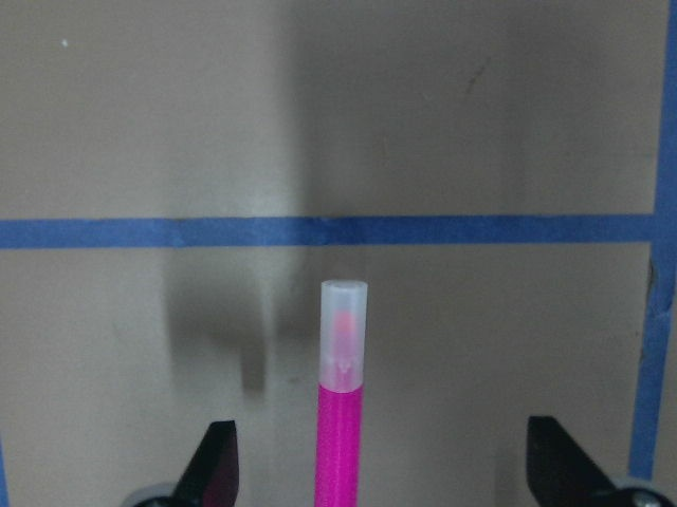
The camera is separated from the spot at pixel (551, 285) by 17.6 centimeters.
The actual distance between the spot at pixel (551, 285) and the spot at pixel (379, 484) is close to 9.8 centimeters.
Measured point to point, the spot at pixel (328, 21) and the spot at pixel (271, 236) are 7.3 centimeters apart.
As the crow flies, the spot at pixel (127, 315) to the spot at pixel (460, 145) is 12.9 centimeters.
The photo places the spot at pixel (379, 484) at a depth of 18.6 centimeters.
